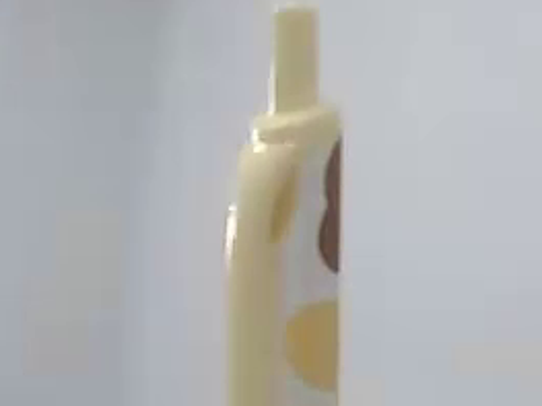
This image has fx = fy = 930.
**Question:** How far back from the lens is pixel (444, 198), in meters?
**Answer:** I'd say 0.914 meters.

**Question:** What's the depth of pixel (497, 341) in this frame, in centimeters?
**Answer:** Its depth is about 84.0 centimeters.

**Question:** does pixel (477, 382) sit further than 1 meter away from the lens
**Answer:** No

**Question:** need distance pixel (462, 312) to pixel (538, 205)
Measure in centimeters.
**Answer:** Approximately 12.8 centimeters.

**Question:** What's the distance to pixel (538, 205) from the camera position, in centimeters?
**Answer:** Approximately 82.5 centimeters.

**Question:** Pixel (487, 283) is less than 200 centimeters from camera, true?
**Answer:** Yes

